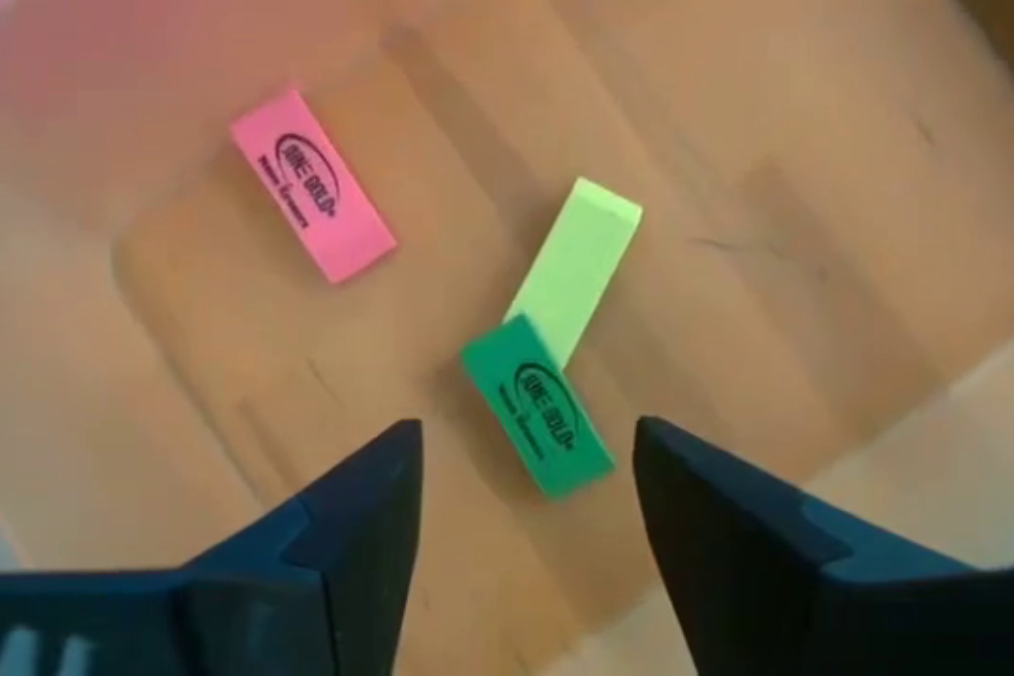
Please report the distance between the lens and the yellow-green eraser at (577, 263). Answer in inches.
Its depth is about 6.3 in.

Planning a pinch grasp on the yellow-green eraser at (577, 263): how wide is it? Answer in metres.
It's about 0.020 m across.

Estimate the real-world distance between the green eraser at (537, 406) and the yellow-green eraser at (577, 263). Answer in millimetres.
Around 39 mm, point to point.

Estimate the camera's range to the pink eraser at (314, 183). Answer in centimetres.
I'd estimate 16.0 cm.

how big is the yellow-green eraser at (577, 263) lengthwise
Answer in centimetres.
That's around 4.2 cm.

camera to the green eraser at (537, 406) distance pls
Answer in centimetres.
Roughly 15.3 cm.

